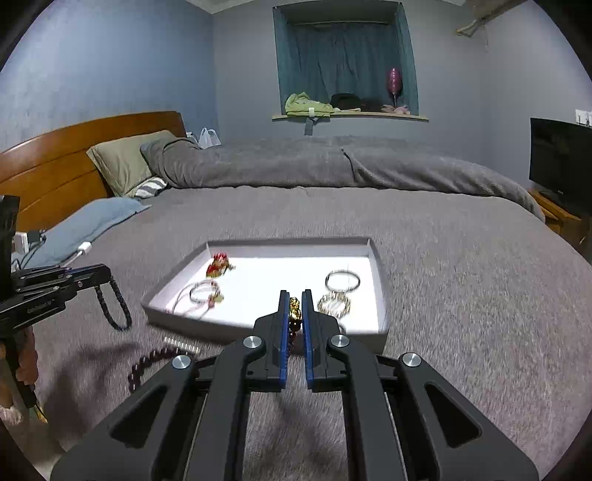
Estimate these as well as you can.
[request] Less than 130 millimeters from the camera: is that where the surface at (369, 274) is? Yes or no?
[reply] No
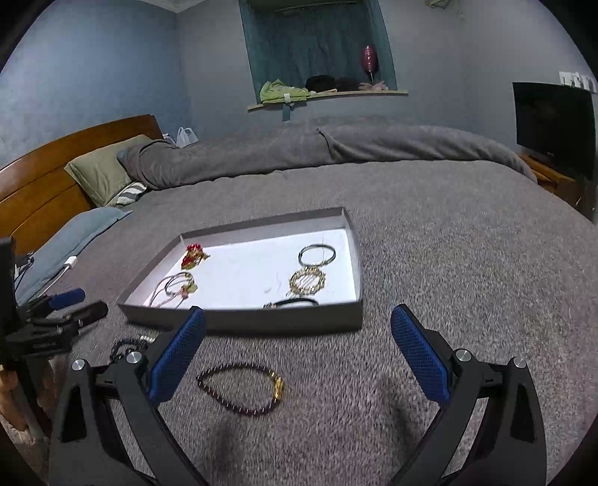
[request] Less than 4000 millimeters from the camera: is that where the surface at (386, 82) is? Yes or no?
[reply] Yes
